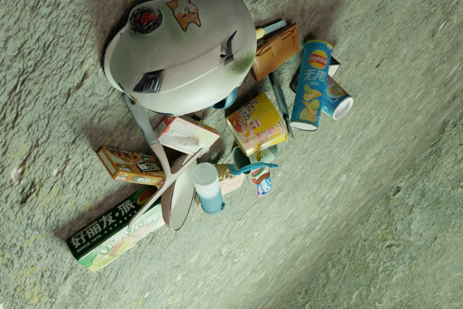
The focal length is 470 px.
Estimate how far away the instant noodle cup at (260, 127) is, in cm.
115.2
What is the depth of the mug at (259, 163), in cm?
130.9
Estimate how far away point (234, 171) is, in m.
1.177
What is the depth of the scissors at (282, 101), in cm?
114.6
